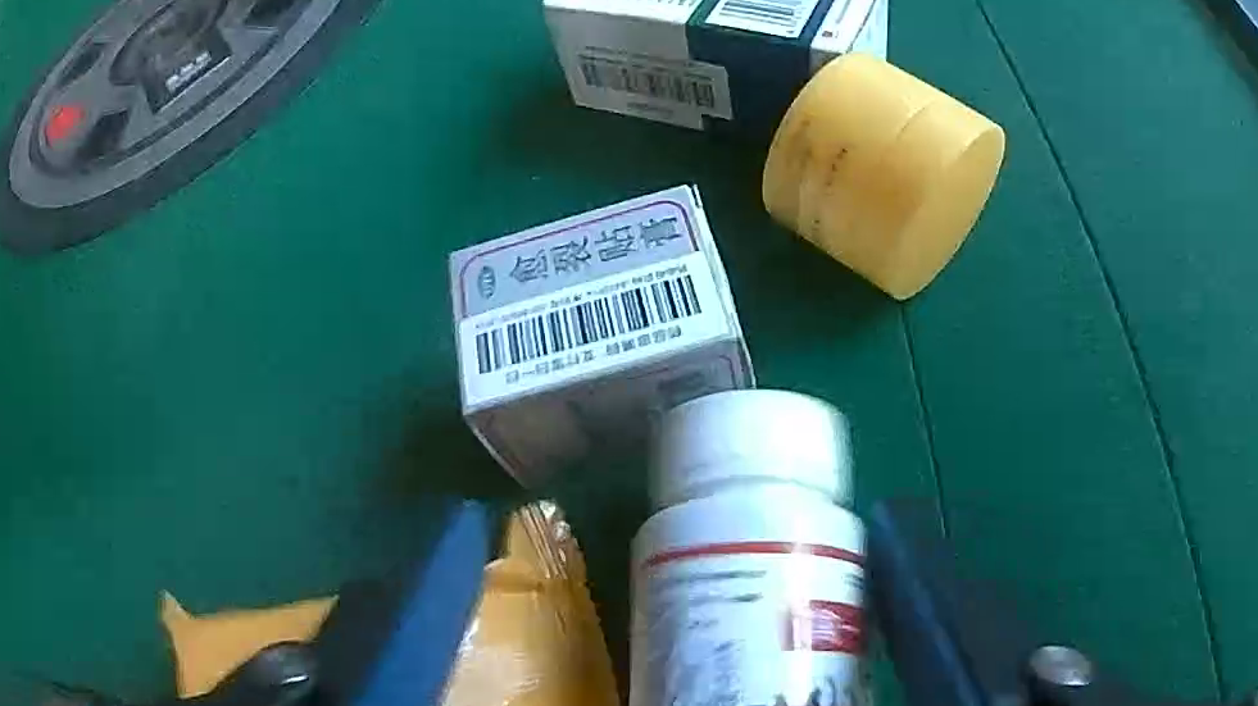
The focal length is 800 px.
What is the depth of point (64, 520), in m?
0.165
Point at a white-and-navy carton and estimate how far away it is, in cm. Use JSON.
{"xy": [725, 37], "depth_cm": 17.3}
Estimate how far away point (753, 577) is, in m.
0.100
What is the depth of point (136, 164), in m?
0.240
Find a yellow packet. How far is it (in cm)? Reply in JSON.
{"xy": [504, 700], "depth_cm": 11.1}
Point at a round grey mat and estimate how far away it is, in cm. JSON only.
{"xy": [199, 77], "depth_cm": 26.2}
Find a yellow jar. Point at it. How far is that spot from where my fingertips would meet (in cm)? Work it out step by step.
Where the fingertips would meet: pixel (679, 539), depth ~ 12.9 cm
Yellow jar: pixel (881, 174), depth ~ 14.5 cm
Forward = object depth - fingertip depth = 14.5 - 12.9 = 1.6 cm
Right of the fingertips ~ 3.8 cm
Down from the fingertips ~ -6.4 cm
Total distance = sqrt(forward**2 + right**2 + down**2) = sqrt(1.6**2 + 3.8**2 + (-6.4)**2) = 7.6 cm
